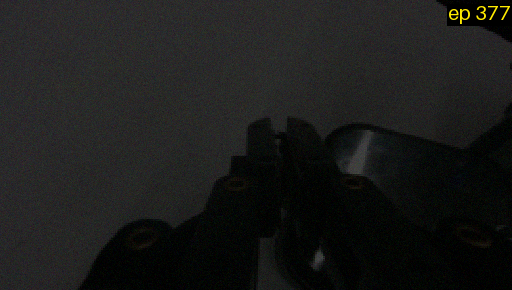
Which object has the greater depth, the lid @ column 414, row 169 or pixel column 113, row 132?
It would be pixel column 113, row 132.

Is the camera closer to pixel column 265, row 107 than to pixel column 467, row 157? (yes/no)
no

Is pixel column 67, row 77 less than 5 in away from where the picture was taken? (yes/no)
no

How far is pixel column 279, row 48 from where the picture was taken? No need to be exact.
Its depth is about 10 in.

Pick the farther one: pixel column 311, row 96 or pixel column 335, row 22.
Pixel column 335, row 22 is farther.

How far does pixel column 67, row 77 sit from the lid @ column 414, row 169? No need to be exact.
The distance is about 9 in.

